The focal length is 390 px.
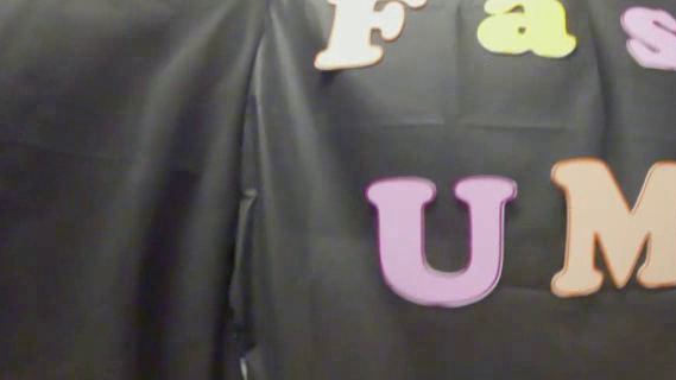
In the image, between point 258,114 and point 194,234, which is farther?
point 258,114

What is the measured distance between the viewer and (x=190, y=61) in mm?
806

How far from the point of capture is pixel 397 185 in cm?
86.7

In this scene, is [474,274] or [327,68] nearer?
[474,274]

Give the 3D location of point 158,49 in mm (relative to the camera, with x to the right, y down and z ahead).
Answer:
(-395, -352, 716)

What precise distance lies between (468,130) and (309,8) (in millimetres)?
636

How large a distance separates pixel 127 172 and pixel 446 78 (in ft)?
2.35

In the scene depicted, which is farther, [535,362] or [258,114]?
[258,114]

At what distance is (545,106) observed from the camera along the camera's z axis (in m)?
0.79

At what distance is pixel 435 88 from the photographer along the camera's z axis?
874 millimetres

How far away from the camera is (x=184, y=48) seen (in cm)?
78.9

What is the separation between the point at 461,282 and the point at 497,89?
0.52 metres

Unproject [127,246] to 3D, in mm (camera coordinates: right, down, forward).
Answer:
(-392, 96, 636)

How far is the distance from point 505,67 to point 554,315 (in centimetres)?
67.7

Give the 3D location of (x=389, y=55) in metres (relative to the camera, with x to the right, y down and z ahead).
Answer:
(0.109, -0.393, 0.927)

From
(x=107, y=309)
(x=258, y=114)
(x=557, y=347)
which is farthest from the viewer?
(x=258, y=114)

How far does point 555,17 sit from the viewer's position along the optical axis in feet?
2.67

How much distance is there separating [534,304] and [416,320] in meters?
0.27

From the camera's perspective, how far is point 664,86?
0.69 m

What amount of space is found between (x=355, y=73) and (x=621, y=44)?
2.271 feet

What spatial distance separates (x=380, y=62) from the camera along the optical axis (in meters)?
0.93

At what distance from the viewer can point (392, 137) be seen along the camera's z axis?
34.94 inches

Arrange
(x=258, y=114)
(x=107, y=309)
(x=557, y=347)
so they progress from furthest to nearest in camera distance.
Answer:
(x=258, y=114) > (x=557, y=347) > (x=107, y=309)
